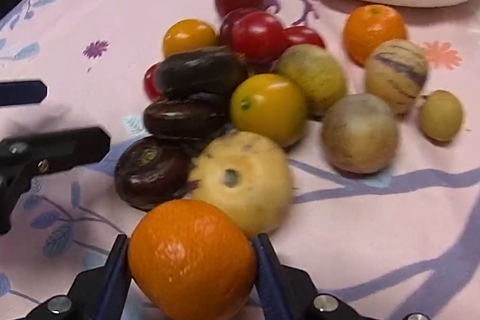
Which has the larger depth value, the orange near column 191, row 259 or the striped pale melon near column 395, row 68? striped pale melon
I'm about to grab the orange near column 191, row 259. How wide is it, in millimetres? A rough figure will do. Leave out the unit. 46
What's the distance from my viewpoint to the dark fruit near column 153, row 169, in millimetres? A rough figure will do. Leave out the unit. 156
